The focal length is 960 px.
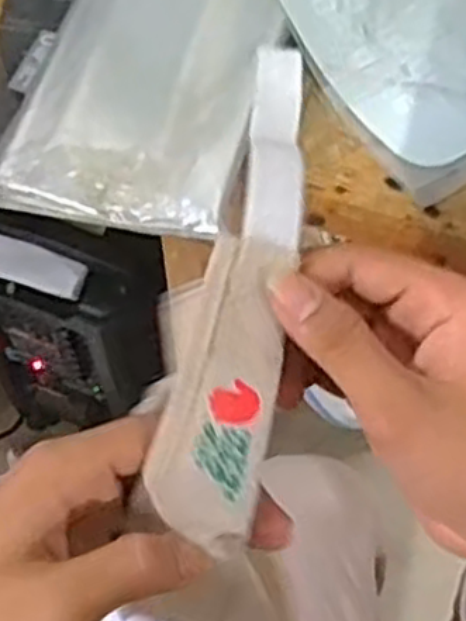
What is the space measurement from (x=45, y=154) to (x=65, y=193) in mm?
30

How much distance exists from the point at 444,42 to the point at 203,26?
0.17 meters

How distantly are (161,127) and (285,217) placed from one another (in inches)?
10.58

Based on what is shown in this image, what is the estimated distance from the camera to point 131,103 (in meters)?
0.61

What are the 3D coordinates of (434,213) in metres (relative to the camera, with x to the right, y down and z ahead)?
(0.127, -0.061, 0.605)

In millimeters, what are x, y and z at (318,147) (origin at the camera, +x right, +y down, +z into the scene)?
(56, -106, 623)

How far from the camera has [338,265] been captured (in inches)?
13.76

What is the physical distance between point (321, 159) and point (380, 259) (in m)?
0.28

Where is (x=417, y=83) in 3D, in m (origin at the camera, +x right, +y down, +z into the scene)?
(0.124, -0.152, 0.650)

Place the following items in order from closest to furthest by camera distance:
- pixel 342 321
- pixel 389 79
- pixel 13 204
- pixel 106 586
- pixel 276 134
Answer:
1. pixel 106 586
2. pixel 342 321
3. pixel 276 134
4. pixel 13 204
5. pixel 389 79

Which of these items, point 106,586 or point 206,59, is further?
point 206,59

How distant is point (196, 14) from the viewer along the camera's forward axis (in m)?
0.65

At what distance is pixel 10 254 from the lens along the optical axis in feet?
3.14

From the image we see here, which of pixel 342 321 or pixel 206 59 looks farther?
pixel 206 59

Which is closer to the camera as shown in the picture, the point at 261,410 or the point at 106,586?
the point at 106,586

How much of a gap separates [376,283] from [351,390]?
0.04 meters

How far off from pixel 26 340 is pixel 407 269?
813mm

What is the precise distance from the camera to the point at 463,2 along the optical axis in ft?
2.25

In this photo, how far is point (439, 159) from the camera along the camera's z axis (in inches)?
24.50

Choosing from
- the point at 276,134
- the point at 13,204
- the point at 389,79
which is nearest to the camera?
the point at 276,134

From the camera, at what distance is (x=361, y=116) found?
637 millimetres

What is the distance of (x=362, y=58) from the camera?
660 millimetres

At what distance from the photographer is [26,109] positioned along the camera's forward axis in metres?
0.63
